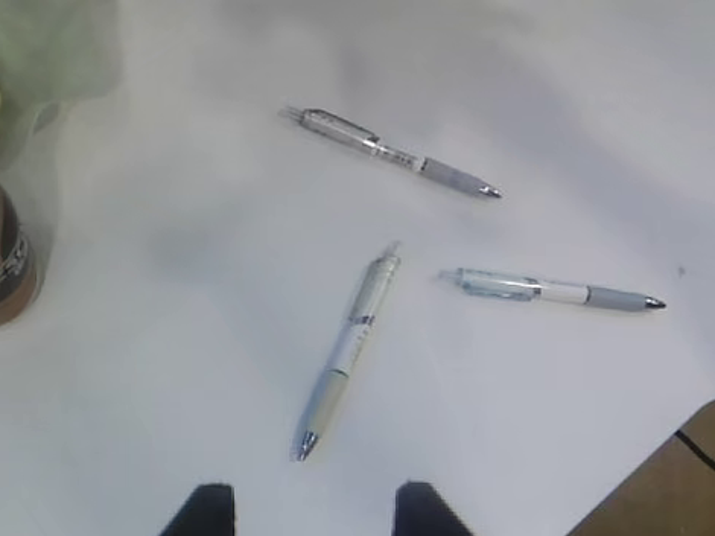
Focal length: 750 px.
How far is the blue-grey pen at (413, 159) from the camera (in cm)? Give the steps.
Actual size ≈ 15.1 cm
Edges: (286, 107), (501, 196)
Size in pixels = √((501 − 286)² + (196 − 107)²) = 233 px
Depth = focal length × actual size ÷ size in pixels = 750 × 15.1 ÷ 233 = 48.6 cm
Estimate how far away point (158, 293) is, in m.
0.432
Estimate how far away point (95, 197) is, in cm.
44.4
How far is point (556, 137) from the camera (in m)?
0.515
